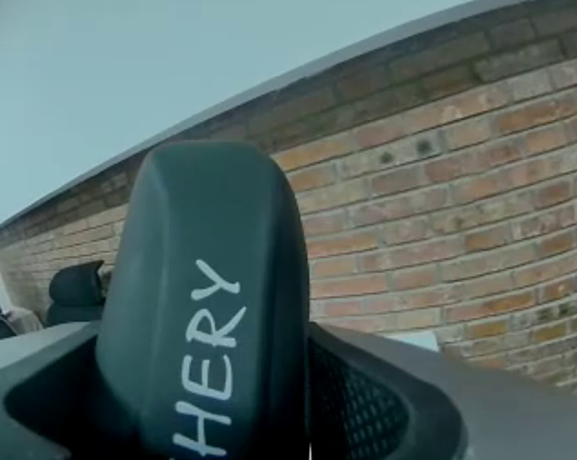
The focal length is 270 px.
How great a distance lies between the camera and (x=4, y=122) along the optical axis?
0.811m

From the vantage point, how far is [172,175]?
0.298ft

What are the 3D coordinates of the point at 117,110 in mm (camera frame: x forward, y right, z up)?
(619, -464, 337)

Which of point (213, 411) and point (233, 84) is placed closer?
point (213, 411)

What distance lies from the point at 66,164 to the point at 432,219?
1.129 m

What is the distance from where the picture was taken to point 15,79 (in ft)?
2.313

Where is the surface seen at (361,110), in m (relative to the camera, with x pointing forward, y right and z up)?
(0.618, 0.178, 0.268)

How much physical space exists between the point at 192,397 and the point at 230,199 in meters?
0.061

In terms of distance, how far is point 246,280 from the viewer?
0.080 m

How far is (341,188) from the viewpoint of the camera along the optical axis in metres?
0.685

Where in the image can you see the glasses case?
(208, 402)

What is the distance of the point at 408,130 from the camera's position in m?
0.608

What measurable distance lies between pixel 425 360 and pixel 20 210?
1589 millimetres

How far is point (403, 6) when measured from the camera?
1.347ft

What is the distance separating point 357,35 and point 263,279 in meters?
0.534

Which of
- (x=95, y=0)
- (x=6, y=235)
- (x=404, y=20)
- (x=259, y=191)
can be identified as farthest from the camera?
(x=6, y=235)

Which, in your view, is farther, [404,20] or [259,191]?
[404,20]

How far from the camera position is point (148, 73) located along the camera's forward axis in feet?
1.843
